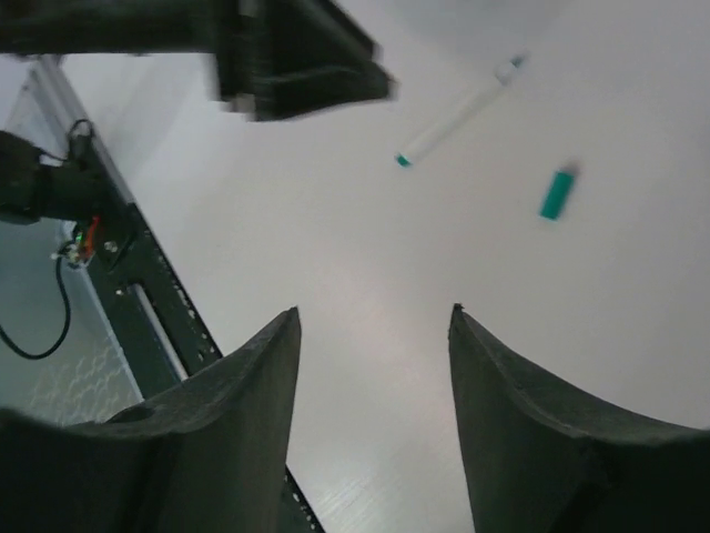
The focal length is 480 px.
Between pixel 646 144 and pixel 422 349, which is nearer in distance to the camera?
pixel 646 144

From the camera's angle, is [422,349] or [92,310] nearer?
[422,349]

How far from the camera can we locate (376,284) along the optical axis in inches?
14.89

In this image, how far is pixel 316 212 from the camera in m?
0.417

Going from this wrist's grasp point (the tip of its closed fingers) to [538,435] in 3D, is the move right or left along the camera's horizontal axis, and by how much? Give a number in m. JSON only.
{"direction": "right", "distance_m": 0.021}

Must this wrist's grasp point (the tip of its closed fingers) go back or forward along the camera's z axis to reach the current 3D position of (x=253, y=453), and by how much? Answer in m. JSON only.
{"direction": "back", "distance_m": 0.053}

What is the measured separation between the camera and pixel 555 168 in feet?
1.003

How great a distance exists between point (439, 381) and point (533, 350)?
7.1 cm

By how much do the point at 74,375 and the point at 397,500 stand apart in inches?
18.41

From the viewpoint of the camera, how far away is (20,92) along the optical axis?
2.515 ft

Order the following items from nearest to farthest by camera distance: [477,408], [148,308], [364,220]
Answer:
[477,408] < [364,220] < [148,308]

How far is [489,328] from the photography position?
1.061ft

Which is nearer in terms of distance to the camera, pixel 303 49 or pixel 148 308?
pixel 303 49

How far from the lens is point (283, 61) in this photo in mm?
245

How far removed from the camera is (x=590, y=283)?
0.948 feet

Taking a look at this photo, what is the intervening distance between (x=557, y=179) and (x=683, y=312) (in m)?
0.107

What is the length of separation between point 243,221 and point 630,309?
340mm

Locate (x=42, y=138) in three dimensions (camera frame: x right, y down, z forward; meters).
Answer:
(-0.453, -0.186, 0.714)

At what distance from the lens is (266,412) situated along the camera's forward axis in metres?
0.107

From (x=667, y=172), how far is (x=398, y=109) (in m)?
0.196

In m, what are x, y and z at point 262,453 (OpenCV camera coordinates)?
(-0.020, 0.040, 0.103)

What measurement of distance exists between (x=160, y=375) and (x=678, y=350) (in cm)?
47.3

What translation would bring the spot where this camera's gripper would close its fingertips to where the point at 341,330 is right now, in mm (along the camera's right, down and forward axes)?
(-17, 35, 245)

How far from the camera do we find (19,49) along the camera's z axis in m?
0.229

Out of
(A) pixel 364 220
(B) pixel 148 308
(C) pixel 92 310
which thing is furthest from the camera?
(C) pixel 92 310

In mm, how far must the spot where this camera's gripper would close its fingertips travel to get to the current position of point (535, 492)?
83

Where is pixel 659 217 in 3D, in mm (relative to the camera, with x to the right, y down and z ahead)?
(179, -29, 270)
